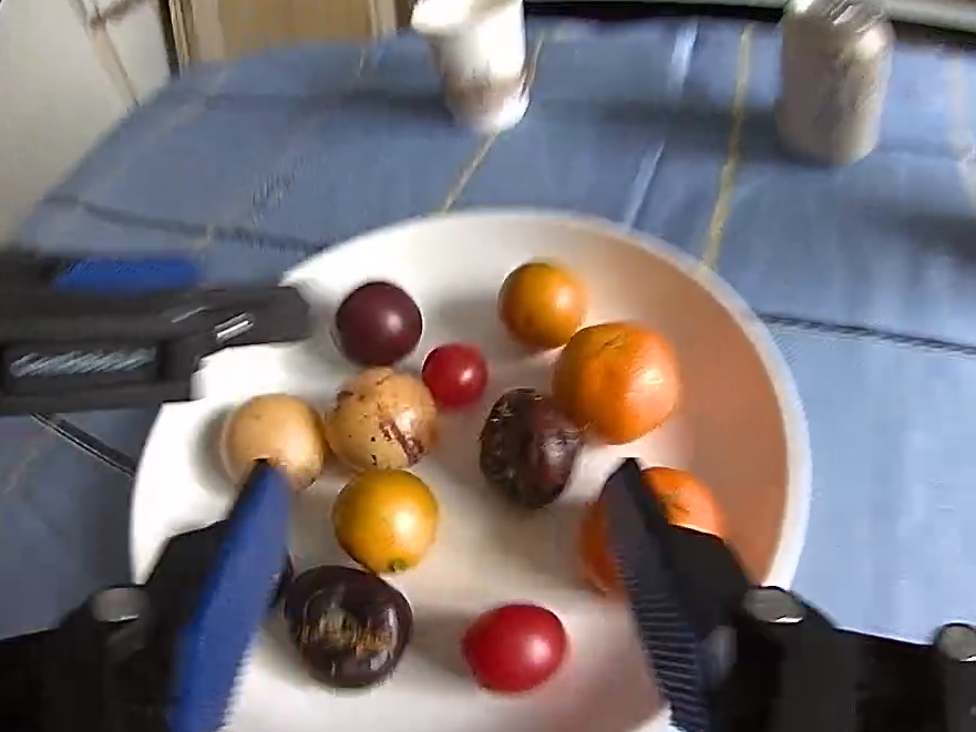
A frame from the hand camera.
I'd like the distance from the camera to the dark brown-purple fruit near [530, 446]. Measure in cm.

22.9

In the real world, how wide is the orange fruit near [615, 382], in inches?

1.8

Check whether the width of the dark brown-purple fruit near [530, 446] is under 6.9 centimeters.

yep

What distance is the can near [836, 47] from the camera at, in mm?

301

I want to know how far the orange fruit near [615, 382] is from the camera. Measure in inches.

9.2

